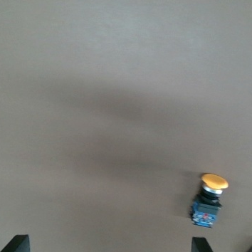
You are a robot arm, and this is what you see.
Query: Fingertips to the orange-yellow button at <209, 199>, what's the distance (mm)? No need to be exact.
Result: 292 mm
